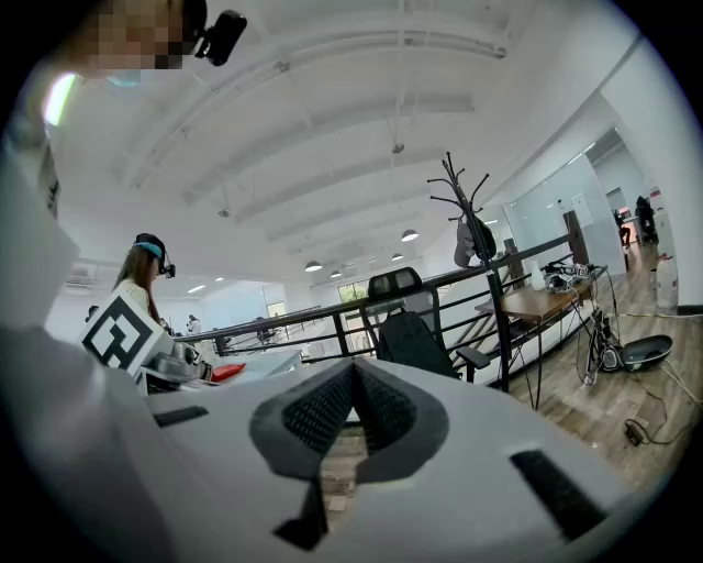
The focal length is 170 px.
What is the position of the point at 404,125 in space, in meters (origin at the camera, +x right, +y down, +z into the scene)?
(0.881, -2.591, 2.197)

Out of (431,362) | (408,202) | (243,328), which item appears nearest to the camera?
(431,362)

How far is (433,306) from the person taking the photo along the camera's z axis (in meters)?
0.977

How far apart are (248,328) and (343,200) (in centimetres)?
368.6

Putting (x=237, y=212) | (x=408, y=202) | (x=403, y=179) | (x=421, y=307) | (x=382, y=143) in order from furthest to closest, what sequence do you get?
(x=408, y=202), (x=403, y=179), (x=237, y=212), (x=382, y=143), (x=421, y=307)

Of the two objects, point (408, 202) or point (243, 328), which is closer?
point (243, 328)

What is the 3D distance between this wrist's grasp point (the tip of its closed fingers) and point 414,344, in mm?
753

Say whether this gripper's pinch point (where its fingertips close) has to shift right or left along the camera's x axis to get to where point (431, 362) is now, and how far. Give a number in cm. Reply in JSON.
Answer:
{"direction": "right", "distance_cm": 36.7}

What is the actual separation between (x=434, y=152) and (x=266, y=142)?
3.339m

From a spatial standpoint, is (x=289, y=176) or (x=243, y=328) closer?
(x=243, y=328)

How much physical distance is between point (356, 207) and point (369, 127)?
228.5 cm

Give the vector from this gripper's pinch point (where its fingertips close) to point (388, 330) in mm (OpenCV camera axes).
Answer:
(182, 221, 697)

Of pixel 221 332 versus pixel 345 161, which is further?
pixel 345 161

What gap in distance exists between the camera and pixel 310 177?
304.3 cm

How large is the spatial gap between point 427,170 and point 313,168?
9.001ft

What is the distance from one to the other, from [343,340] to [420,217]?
531.6 centimetres

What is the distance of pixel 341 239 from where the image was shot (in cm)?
529.4

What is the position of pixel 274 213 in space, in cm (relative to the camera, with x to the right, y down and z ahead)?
(-194.3, -152.5, 367.4)

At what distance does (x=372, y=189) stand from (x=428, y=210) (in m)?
2.070

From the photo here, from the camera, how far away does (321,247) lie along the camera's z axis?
17.922 ft

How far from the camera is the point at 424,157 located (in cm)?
309.3

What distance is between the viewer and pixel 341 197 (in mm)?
3883

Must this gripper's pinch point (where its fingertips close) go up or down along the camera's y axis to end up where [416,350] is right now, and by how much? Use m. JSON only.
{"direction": "down", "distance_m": 0.300}

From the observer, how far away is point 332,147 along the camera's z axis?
2460 mm

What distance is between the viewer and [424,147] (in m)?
2.784

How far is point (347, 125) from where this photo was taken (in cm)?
206.0

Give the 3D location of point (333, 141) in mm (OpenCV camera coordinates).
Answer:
(-339, -2265, 2313)
